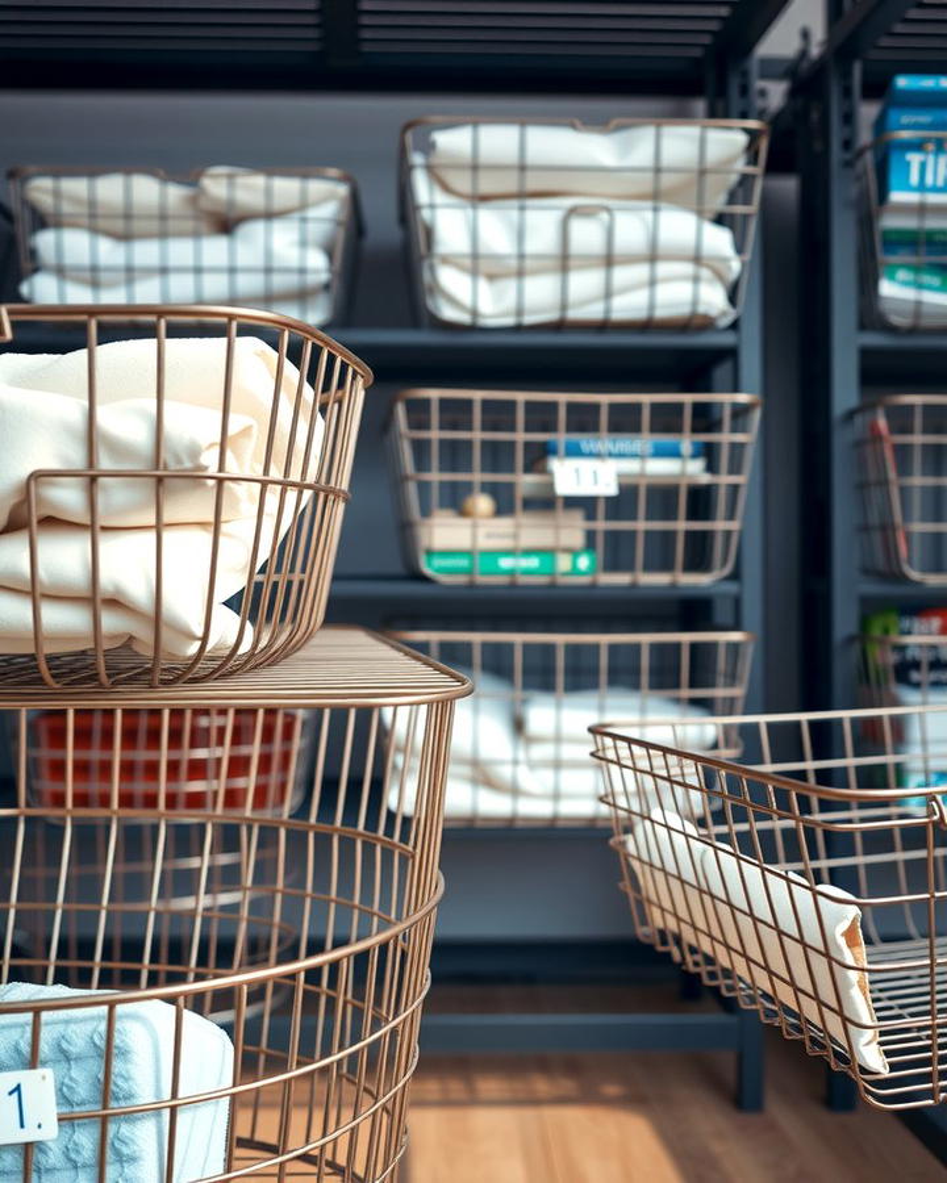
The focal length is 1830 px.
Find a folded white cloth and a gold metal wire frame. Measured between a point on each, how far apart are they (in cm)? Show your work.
Folded white cloth: pixel (564, 233), depth ≈ 196.3 cm
Gold metal wire frame: pixel (572, 221), depth ≈ 197.2 cm
Difference in the image plane ≈ 1.7 cm
Depth difference = 197.2 - 196.3 = 0.9 cm
Straight-line distance = √(difference in the image plane² + depth difference²) = √(1.7² + 0.9²) = 1.9 cm
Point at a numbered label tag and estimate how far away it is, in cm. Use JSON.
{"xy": [584, 477], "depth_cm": 195.7}
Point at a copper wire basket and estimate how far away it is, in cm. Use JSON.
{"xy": [572, 484], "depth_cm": 195.2}
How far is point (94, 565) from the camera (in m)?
1.127
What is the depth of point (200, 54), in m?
2.160
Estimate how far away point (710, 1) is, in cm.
200.8
